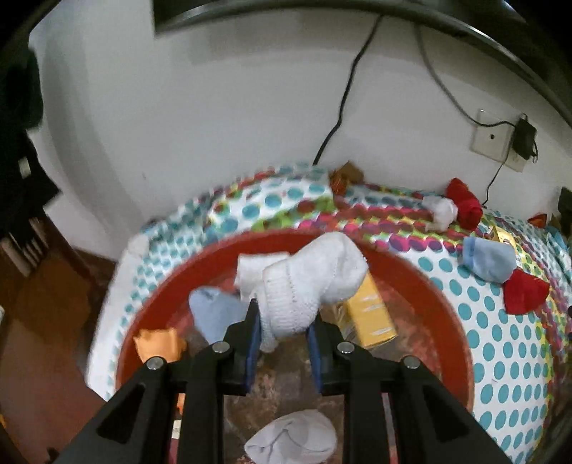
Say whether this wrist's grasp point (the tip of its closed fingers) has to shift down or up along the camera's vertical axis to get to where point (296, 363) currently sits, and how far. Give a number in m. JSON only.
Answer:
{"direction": "down", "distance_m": 0.074}

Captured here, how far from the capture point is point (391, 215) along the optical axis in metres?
0.318

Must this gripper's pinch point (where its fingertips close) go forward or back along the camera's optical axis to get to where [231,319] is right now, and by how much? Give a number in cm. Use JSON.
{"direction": "forward", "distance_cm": 4.4}

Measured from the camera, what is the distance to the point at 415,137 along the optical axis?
0.296m

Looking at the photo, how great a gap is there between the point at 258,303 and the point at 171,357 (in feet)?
0.385

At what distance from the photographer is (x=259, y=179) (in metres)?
0.352

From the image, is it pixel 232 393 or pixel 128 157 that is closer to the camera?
pixel 232 393

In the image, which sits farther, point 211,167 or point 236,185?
point 211,167

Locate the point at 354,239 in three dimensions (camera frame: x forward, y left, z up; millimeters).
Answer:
(235, -80, 8)

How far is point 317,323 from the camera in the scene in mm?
96

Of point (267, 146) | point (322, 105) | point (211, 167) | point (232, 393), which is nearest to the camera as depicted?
point (232, 393)

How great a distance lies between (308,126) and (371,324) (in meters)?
0.327

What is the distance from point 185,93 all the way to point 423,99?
16.81 inches

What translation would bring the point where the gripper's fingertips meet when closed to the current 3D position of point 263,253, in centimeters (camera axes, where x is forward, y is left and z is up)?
(12.9, 2.3, 2.6)

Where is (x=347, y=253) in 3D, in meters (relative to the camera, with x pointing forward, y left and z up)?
(0.104, -0.032, -0.003)

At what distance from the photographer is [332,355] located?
72mm

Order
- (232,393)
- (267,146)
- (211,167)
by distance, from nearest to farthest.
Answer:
(232,393), (267,146), (211,167)

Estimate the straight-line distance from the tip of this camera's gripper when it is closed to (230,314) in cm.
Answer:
6.9

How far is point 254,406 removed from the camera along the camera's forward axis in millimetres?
157

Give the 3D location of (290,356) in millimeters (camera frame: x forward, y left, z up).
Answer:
(189, -8, -104)

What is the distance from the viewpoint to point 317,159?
0.381 meters

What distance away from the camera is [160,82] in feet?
0.975

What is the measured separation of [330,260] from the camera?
100mm

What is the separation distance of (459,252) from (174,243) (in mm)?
595

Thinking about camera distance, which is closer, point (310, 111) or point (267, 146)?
point (310, 111)

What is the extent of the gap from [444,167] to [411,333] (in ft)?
1.060

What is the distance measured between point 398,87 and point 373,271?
0.292 m
